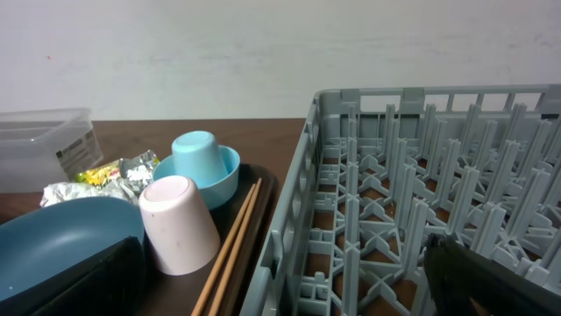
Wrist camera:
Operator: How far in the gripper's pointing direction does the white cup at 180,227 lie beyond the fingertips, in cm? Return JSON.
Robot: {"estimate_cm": 14.5}
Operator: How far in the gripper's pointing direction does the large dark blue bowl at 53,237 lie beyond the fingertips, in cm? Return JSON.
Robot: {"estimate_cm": 19.0}
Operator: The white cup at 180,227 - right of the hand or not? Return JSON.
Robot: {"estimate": false}
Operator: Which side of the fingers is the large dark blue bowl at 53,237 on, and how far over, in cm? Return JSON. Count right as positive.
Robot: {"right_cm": -26.7}
